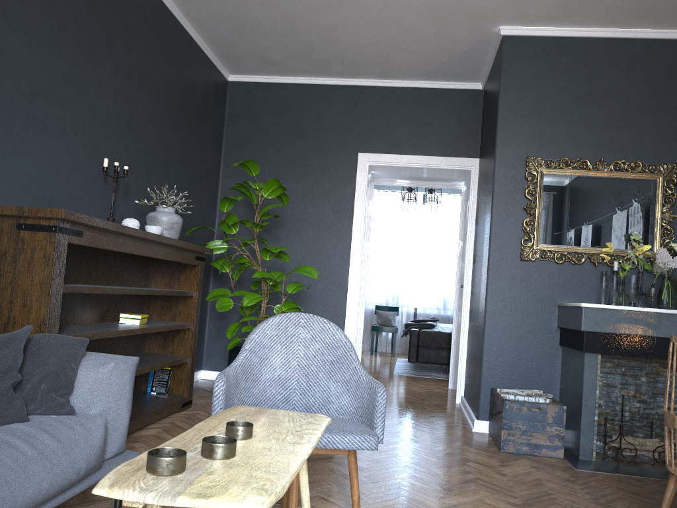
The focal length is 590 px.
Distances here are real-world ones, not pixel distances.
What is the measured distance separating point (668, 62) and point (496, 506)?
346 centimetres

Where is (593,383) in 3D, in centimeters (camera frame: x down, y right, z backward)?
(75, 159, -365)

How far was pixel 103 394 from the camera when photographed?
2.16 m

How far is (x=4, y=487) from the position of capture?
1516 millimetres

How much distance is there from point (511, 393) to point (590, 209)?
4.78ft

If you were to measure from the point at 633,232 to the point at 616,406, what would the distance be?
1.24 meters

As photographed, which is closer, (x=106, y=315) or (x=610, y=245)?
(x=106, y=315)

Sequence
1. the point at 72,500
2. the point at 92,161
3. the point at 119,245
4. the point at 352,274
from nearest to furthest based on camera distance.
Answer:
the point at 72,500, the point at 119,245, the point at 92,161, the point at 352,274

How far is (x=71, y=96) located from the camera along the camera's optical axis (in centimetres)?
327

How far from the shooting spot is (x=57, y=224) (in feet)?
8.27

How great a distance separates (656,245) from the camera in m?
4.16

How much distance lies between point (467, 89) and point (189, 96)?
2572 mm

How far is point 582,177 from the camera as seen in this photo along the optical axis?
4261 millimetres

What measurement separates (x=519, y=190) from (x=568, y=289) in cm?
80

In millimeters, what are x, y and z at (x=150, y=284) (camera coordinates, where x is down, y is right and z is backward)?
(158, -1390, -4331)

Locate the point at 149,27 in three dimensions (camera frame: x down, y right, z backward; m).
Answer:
(-1.66, -1.33, -4.12)

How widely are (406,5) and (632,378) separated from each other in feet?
10.1

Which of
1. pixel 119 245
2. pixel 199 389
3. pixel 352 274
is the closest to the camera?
pixel 119 245

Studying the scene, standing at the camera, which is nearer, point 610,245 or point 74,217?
point 74,217

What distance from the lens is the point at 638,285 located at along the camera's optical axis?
3966mm

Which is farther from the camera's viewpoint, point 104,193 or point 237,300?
point 237,300

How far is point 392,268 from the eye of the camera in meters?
10.1

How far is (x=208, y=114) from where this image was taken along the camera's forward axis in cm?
538
